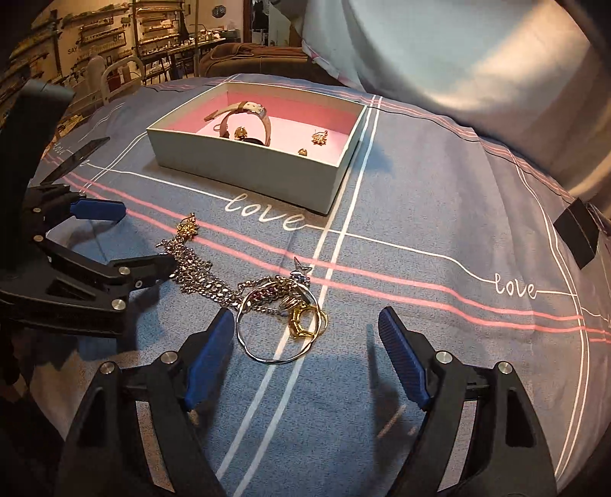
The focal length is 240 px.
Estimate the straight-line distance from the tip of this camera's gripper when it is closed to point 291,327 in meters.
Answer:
0.017

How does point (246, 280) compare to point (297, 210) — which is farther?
point (297, 210)

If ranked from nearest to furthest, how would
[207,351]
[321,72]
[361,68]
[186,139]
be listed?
[207,351] < [186,139] < [361,68] < [321,72]

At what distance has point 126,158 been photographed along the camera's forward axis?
23.5 cm

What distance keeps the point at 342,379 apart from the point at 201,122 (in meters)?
0.319

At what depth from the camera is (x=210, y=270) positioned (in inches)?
6.07

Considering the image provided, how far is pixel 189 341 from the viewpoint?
8.2 cm

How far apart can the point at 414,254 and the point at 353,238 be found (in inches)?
2.03

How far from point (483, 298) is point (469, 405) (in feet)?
0.299

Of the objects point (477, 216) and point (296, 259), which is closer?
point (296, 259)

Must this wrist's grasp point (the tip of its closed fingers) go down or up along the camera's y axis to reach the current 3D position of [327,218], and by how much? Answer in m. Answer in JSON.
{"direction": "up", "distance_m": 0.061}

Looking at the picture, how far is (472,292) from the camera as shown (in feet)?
0.512

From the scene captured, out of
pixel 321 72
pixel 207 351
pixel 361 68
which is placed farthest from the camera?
pixel 321 72

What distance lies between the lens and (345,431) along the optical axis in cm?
9.6

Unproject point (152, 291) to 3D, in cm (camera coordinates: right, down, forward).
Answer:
(-10.5, 3.1, 13.6)

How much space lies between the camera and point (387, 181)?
0.229 meters

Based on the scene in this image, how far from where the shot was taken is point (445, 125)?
323 mm

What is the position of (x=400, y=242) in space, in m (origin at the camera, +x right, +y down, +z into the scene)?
(0.078, -0.003, 0.180)

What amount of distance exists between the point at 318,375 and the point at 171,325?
0.310 feet

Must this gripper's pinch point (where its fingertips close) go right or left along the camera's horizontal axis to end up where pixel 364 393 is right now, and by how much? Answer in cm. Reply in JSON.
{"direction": "right", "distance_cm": 3.2}

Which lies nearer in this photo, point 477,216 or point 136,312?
point 136,312

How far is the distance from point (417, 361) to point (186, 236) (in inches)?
6.72

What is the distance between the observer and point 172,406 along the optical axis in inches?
1.93

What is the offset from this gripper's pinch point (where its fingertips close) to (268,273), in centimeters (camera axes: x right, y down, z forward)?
(-2.6, -1.8, 3.0)

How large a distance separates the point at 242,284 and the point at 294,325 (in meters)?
0.045

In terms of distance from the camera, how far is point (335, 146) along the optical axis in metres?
0.256

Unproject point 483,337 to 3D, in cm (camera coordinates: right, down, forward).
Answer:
(13.9, 7.0, 13.3)
